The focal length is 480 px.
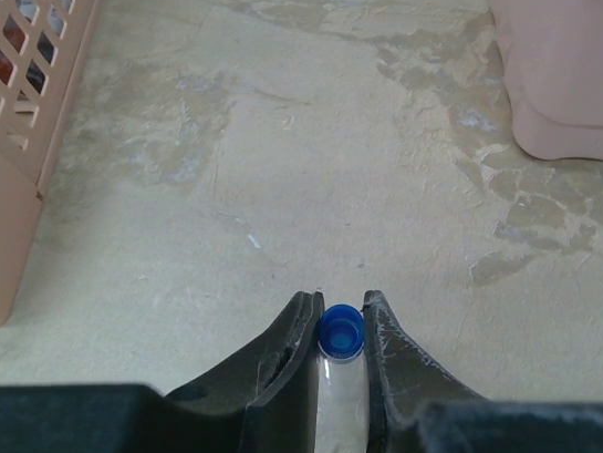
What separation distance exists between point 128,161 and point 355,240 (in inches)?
5.07

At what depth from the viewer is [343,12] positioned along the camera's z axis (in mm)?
304

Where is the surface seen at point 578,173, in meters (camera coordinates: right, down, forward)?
(0.147, -0.028, 0.235)

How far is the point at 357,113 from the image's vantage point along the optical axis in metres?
0.266

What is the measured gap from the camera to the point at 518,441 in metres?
0.029

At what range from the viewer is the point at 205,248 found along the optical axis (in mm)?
237

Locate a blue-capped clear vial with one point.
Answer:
(342, 336)

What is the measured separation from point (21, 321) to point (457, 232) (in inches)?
8.05

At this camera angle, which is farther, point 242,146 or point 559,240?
point 242,146

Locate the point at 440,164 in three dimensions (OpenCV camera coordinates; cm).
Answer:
(7.4, -3.3, 24.6)

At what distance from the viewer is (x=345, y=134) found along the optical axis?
260 millimetres

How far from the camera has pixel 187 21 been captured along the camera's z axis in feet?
1.019

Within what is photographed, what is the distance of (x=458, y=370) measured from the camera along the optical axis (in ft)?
0.651

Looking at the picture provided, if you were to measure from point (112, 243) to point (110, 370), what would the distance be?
61mm

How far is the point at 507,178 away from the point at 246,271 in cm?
14.1

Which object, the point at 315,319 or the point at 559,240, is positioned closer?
the point at 315,319

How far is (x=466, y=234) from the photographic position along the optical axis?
22.6cm

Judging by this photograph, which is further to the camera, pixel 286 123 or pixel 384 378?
pixel 286 123
